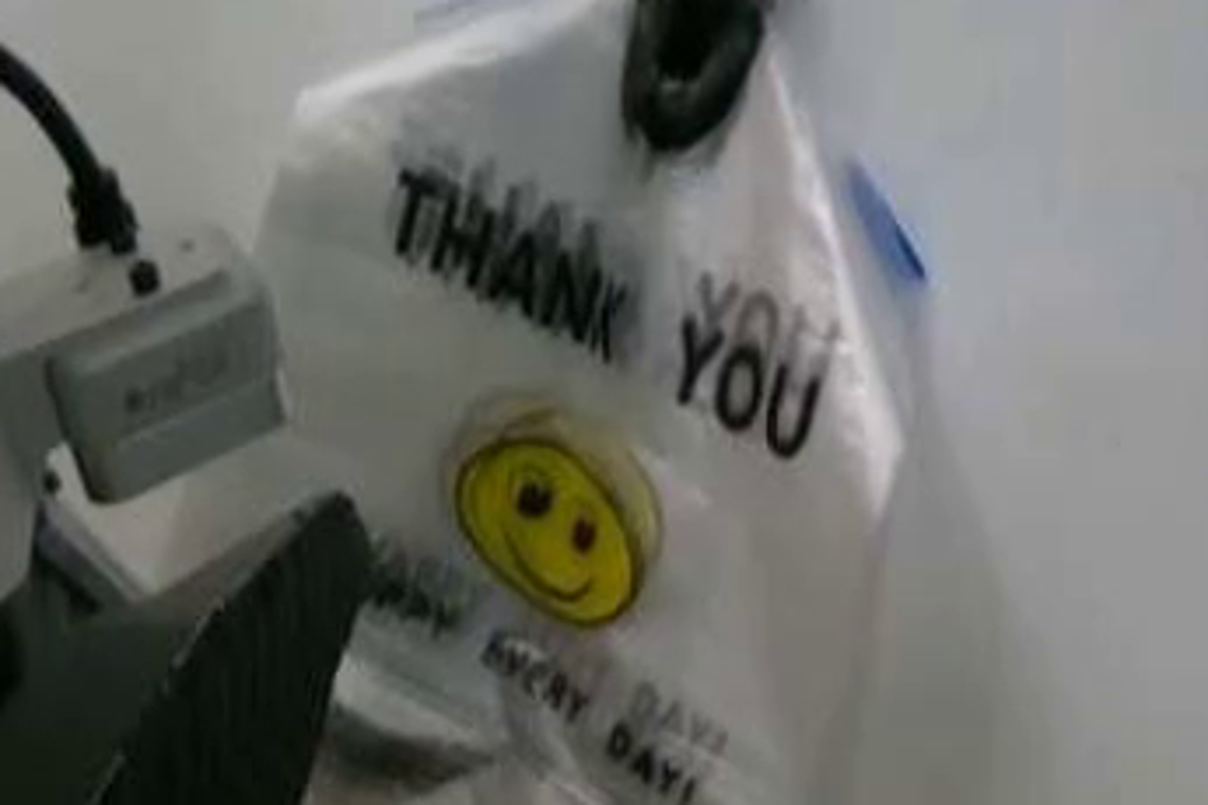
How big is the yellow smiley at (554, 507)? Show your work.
Physical size ≈ 9.5 cm
Edge pixels: (490, 443), (636, 589)
Size in pixels = √((636 − 490)² + (589 − 443)²) = 206 px
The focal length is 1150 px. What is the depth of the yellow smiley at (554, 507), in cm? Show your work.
Depth = focal length × physical size / size in pixels = 1150 × 9.5 / 206 = 53.0 cm
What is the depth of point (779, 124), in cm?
52.6
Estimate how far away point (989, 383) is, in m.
0.554
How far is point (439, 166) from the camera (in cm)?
53.7
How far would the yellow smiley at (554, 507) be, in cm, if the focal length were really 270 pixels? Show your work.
Depth = focal length × physical size / size in pixels = 270 × 9.5 / 206 = 12.5 cm
